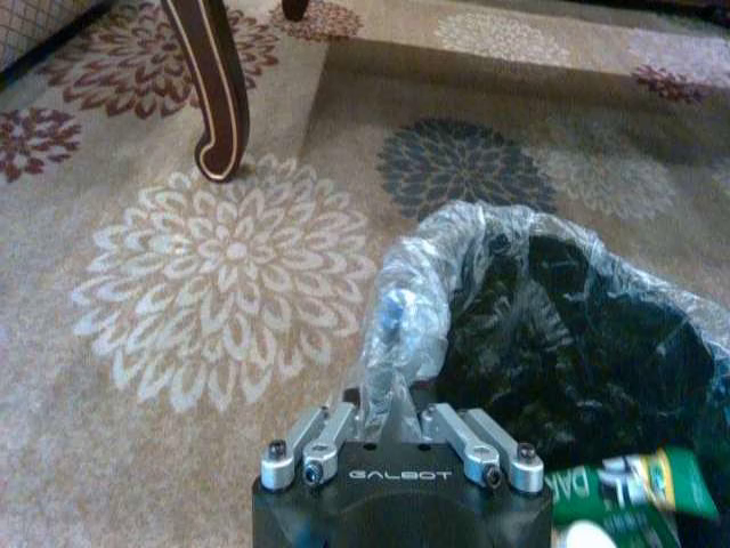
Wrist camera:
What's the depth to the spot at pixel (289, 56)? Use a full sentence.
Answer: The camera's distance to the spot at pixel (289, 56) comes out to 104.7 cm.
Estimate how far from the lens the spot at pixel (626, 180) is. Use a full sentence.
Answer: The spot at pixel (626, 180) appears at a camera distance of 84.8 cm.
Need depth of the spot at pixel (435, 183) from the camera. Use a full sentence.
Answer: Looking through the camera, the spot at pixel (435, 183) is about 77.8 cm away.
Is the spot at pixel (275, 66) in excess of 200 cm from the lens?
Answer: no
